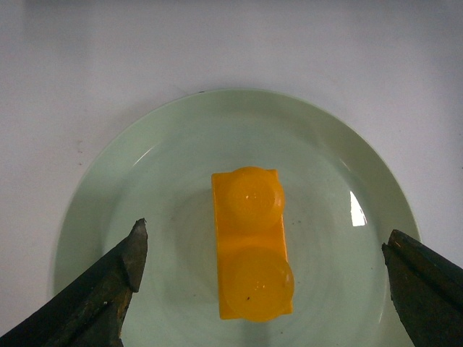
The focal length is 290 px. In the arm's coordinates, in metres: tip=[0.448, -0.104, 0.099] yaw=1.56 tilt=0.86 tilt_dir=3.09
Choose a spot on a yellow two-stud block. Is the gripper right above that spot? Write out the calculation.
Yellow two-stud block: pixel (252, 242)
Spot straight below the gripper: (262, 247)
Offset right in the picture ≈ -0.003 m
Offset up in the picture ≈ 0.002 m
Picture right, in the arm's axes = (cos(yaw), sin(yaw)) = (cos(1.56), sin(1.56)) = (0.011, 1.000)
Picture up, in the arm's axes = (-sin(yaw), cos(yaw)) = (-1.000, 0.011)
Move = offset right * picture right + offset up * picture up = -0.003 * (0.011, 1.000) + 0.002 * (-1.000, 0.011) = (-0.002, -0.003) m
Goal = tip + move = (0.448, -0.104) + (-0.002, -0.003) = (0.446, -0.107) m
Distance to move = sqrt((-0.002)^2 + (-0.003)^2) = 0.004 m
Lined up (within 0.02 m)? 0.004 < 0.02, so yes
